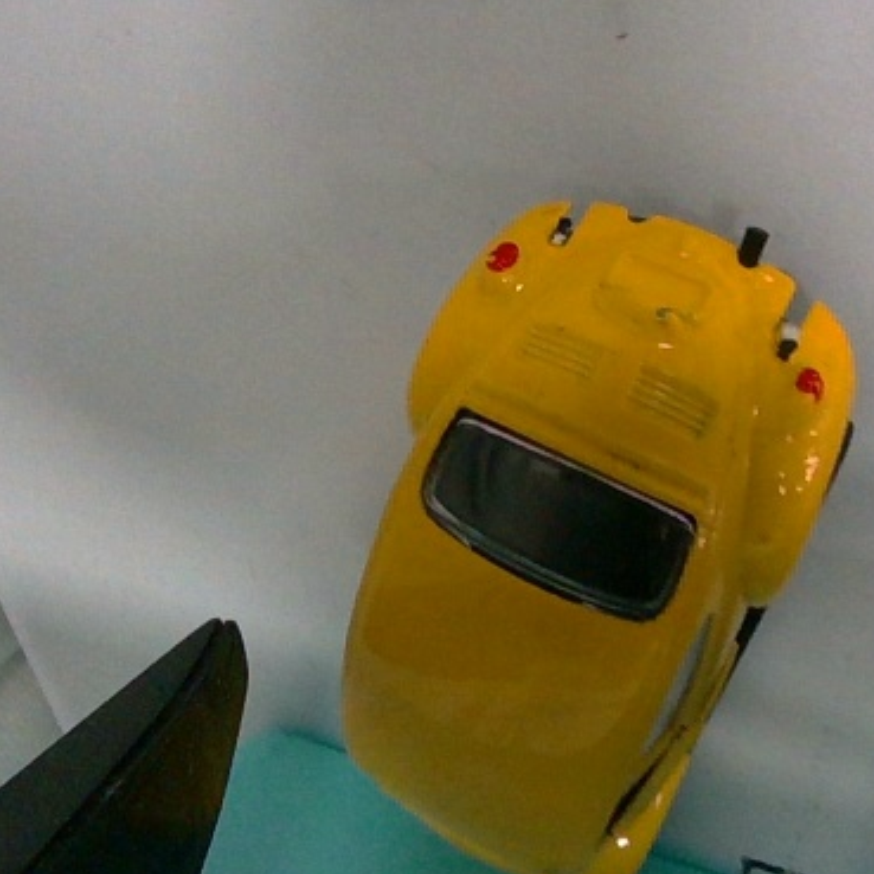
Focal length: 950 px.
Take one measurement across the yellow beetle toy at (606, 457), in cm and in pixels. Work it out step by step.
Actual span ~ 6.7 cm
Opposite edges: (425, 820), (716, 238)
Span in pixels = sqrt((716 - 425)**2 + (820 - 238)**2) = 651 px
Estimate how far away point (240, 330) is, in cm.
13.5
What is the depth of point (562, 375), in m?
0.08
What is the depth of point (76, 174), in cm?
13.2
